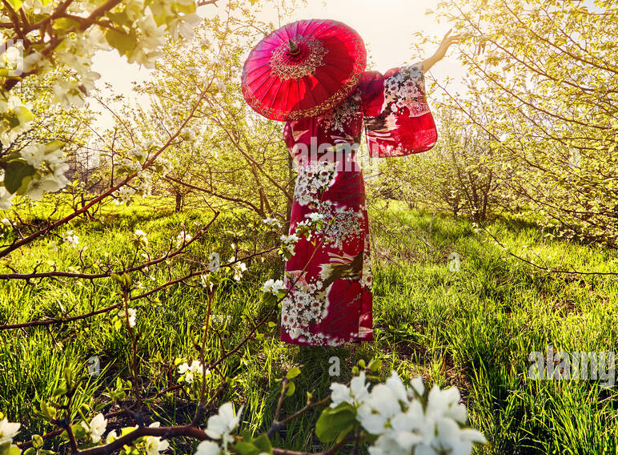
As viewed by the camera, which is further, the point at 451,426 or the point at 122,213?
the point at 122,213

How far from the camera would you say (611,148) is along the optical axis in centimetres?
249

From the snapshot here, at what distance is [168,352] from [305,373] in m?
0.92

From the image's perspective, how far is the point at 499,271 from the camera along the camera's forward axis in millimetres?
4777

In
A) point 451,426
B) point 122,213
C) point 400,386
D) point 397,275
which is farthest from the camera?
point 122,213

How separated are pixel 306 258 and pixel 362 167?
827 millimetres

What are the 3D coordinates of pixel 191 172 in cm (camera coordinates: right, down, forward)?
(-139, -68, 492)

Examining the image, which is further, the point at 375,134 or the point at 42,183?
the point at 375,134

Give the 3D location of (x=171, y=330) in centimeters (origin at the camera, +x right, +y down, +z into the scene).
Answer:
(-94, 70, 293)

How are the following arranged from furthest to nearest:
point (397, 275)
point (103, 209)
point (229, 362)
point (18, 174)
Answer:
point (103, 209)
point (397, 275)
point (229, 362)
point (18, 174)

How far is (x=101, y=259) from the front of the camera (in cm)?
449

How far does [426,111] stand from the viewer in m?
2.86

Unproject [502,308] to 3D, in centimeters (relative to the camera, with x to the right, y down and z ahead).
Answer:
(176, 71, 357)

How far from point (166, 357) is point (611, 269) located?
16.0 feet

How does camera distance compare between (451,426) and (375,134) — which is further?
(375,134)

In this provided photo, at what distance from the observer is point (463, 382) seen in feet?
8.71

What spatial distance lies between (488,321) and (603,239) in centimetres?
166

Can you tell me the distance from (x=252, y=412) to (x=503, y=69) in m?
2.90

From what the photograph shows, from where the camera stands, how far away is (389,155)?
307 centimetres

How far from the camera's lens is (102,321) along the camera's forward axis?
10.0 ft

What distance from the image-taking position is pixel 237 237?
5.17m

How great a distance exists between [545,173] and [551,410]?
6.15 feet

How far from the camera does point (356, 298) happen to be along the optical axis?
9.61ft
